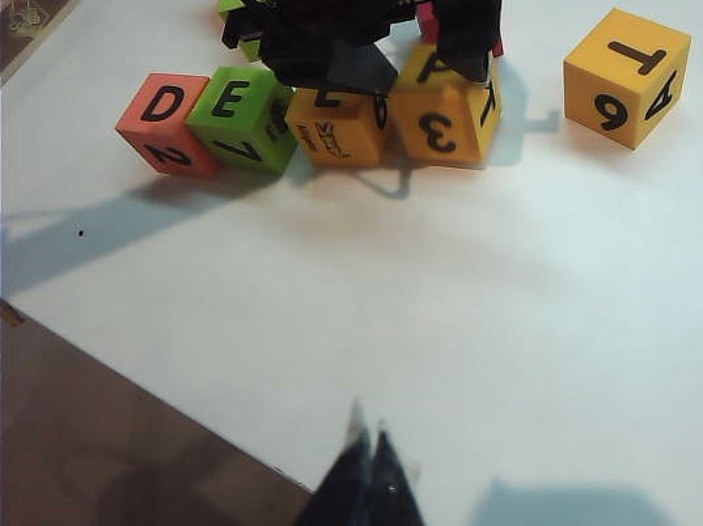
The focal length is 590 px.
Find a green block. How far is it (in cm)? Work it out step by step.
Pixel: (237, 119)
Endpoints: (236, 167), (250, 68)
Span in pixels = √((250 − 236)² + (167 − 68)²) = 100 px
Real span ≈ 6.8 cm
Distance from the camera = focal length × real span ÷ span in pixels = 590 × 6.8 ÷ 100 = 40.1 cm
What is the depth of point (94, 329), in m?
0.376
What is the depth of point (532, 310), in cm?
32.0
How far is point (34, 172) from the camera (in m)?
0.468
